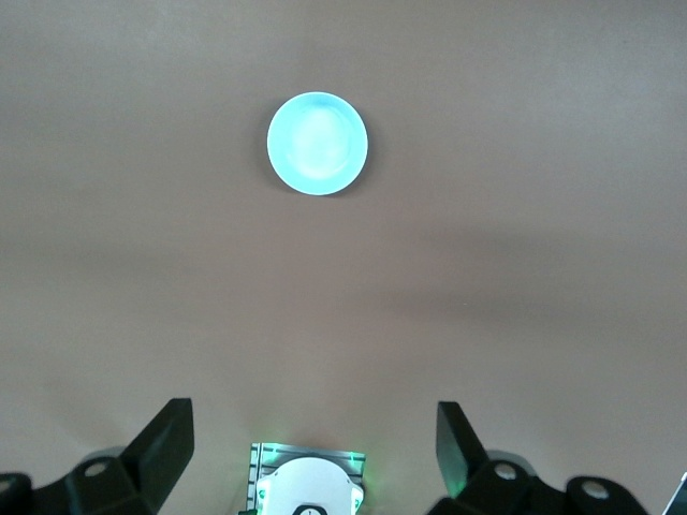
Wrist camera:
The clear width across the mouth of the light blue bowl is 11.4 centimeters.
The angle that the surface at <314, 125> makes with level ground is 4°.
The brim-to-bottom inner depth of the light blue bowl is 2.3 centimeters.
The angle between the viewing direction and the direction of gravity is 19°.
